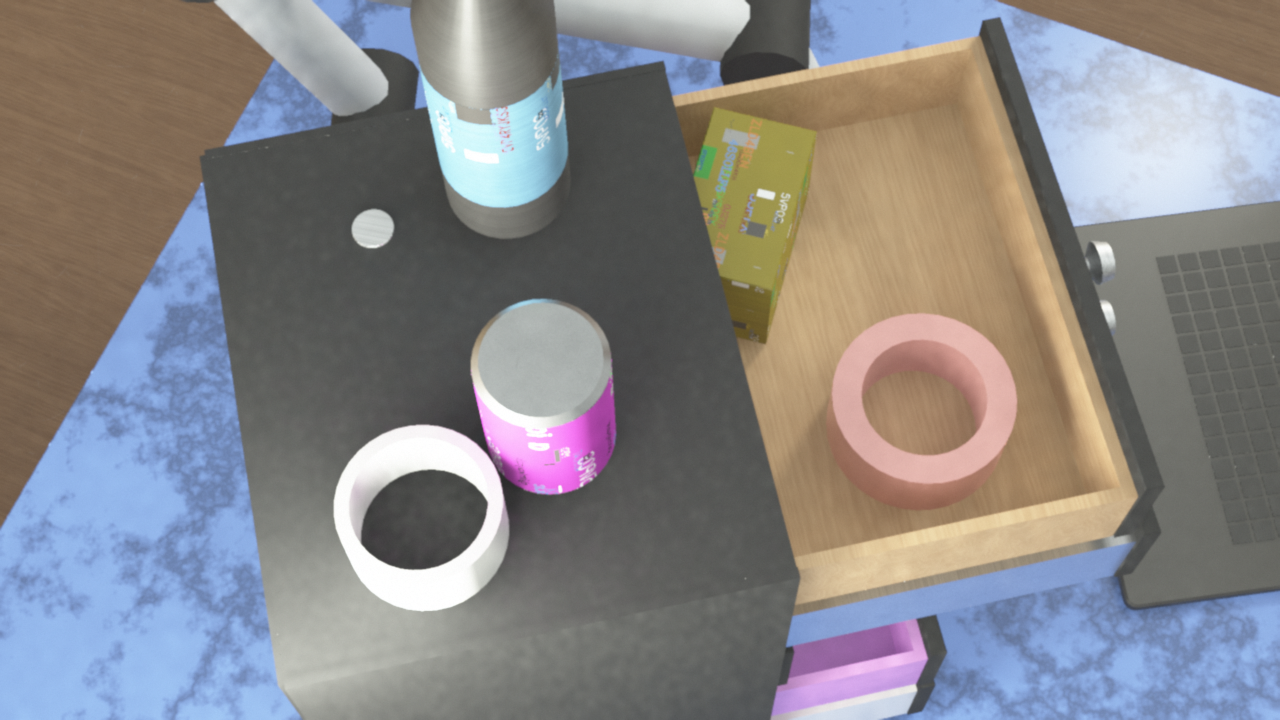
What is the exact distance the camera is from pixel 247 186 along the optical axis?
119.4 centimetres

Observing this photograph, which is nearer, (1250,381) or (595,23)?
(595,23)

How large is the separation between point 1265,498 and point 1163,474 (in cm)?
8.4

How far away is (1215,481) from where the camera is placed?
5.279 ft

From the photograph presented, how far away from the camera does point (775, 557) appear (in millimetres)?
1095

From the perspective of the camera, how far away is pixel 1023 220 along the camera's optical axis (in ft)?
4.00

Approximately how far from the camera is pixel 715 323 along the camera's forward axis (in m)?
1.15

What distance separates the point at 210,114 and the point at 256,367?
5.177ft

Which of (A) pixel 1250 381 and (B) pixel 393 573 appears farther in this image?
(A) pixel 1250 381

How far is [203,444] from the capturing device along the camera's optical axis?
1.65 meters

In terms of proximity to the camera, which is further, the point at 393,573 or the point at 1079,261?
the point at 1079,261

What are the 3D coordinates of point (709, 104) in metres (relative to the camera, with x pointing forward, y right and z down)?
(1.248, 0.044, -0.163)

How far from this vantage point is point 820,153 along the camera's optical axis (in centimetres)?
130.4

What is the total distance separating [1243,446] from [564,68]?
684 mm

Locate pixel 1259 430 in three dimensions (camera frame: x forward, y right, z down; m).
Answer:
(1.627, 0.516, 0.059)

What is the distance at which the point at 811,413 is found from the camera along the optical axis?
1229 mm

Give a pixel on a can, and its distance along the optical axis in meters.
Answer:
[545, 395], 1.017 meters

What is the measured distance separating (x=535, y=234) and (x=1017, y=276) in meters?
0.32
